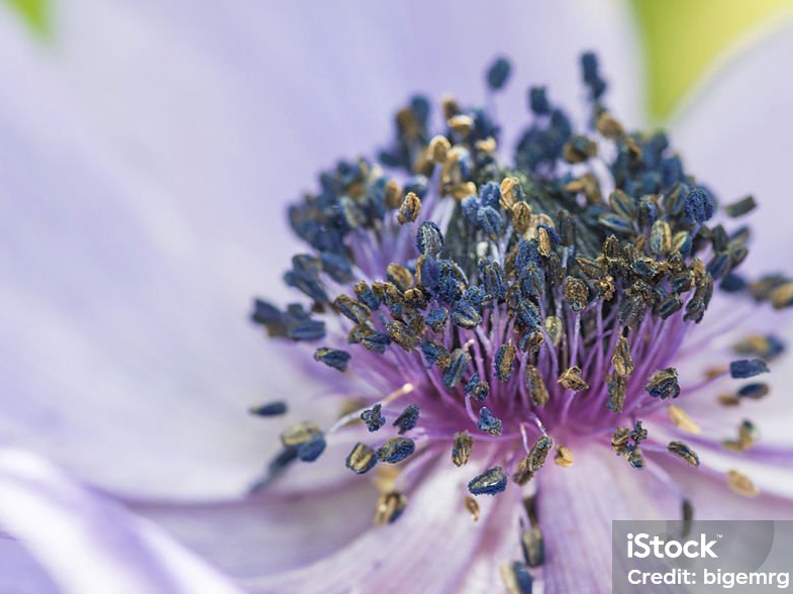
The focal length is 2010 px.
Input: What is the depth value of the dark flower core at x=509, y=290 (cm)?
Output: The dark flower core at x=509, y=290 sits about 8.0 cm away.
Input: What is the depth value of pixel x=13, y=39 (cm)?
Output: Pixel x=13, y=39 sits about 9.2 cm away.
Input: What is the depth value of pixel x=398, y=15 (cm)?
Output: Pixel x=398, y=15 sits about 10.1 cm away.
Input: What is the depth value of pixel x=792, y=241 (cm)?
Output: Pixel x=792, y=241 sits about 9.7 cm away.
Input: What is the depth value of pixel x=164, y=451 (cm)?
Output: Pixel x=164, y=451 sits about 8.6 cm away.
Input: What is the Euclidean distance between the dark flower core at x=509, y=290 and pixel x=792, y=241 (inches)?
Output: I'd say 0.9 in.
